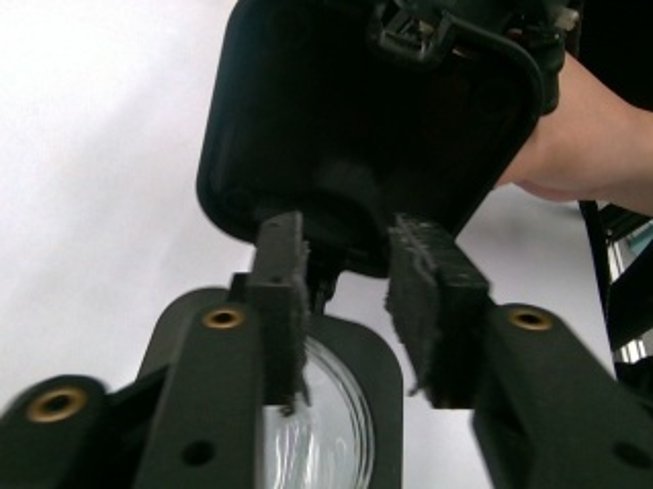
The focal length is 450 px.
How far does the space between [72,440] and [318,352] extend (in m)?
0.086

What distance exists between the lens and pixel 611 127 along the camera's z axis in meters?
0.205

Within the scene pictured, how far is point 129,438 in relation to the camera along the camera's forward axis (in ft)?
0.211

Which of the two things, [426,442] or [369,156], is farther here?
[426,442]

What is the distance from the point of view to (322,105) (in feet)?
0.342

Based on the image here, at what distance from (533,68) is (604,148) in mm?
134

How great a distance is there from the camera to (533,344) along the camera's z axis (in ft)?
0.217

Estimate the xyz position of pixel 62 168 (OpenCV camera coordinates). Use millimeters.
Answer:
(-138, -40, 224)

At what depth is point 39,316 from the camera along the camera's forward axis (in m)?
0.184

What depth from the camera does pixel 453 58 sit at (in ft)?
0.323

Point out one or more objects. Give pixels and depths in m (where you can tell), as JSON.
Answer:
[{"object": "container", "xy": [330, 418]}, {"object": "lid", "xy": [361, 111], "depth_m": 0.105}]

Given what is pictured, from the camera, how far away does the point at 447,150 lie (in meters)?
0.110

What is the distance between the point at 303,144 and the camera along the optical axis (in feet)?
0.362

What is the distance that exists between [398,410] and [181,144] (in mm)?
199

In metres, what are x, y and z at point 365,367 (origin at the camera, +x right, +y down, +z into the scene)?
(0.011, 0.036, 0.130)

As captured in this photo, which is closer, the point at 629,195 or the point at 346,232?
the point at 346,232

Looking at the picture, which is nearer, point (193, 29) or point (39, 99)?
point (39, 99)

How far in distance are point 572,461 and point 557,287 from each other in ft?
0.901
